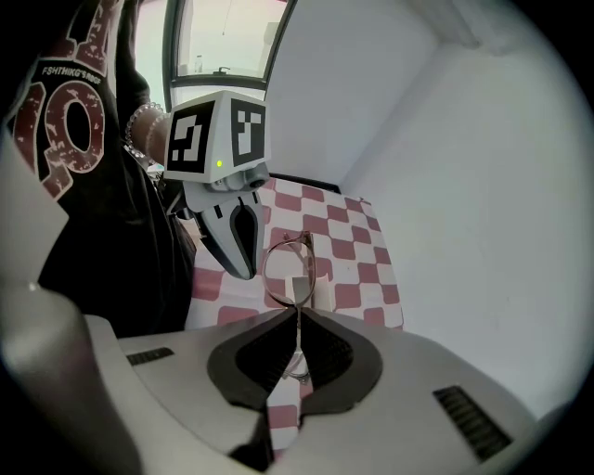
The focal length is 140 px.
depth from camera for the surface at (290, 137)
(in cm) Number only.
109.4
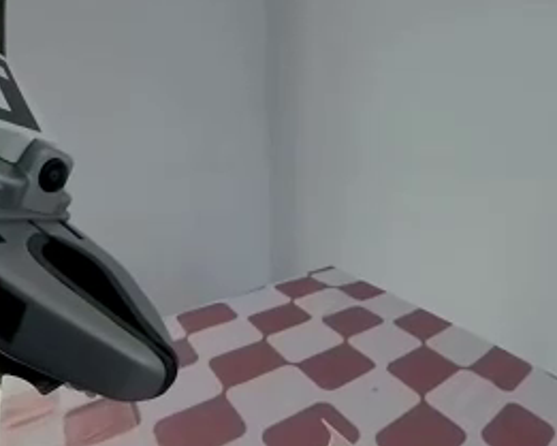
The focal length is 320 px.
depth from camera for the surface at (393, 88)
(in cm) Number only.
104.9
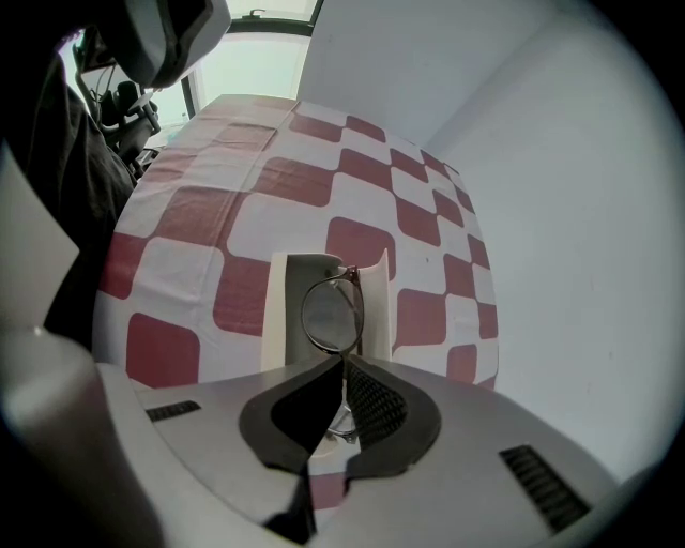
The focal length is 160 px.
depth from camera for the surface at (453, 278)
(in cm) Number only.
21.8
